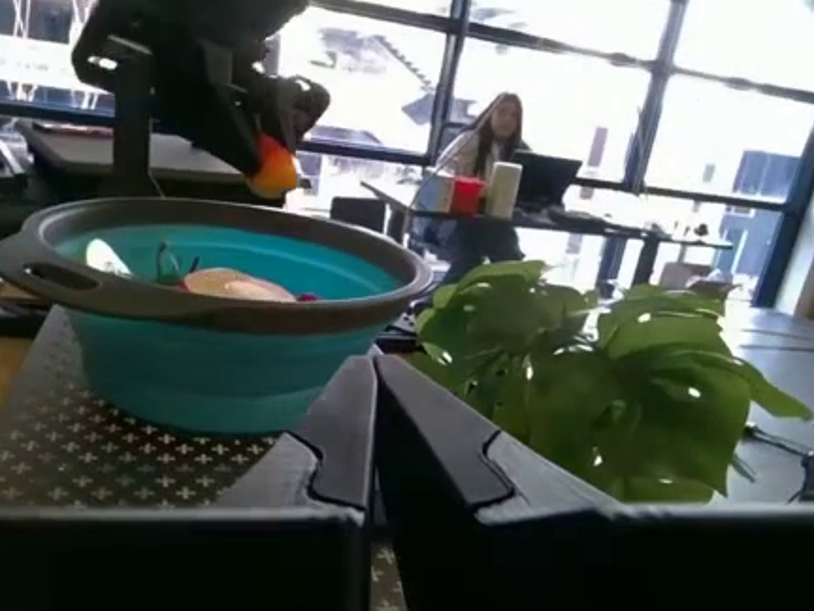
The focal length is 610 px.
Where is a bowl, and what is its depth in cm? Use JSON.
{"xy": [211, 364], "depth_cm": 24.1}
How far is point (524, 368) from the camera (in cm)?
29.9
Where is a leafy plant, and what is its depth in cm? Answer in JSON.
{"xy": [615, 383], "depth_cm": 27.7}
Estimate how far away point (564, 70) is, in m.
3.909
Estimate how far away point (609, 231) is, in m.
2.719
